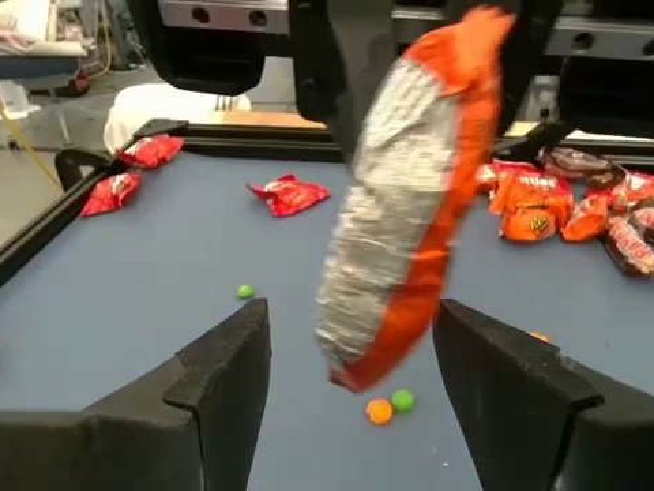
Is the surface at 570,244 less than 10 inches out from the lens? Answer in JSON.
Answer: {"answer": false}
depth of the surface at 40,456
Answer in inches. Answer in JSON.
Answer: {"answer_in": 1.3}
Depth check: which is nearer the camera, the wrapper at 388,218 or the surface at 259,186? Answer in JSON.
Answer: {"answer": "wrapper at 388,218"}
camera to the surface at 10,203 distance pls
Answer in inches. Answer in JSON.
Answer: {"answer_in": 87.7}
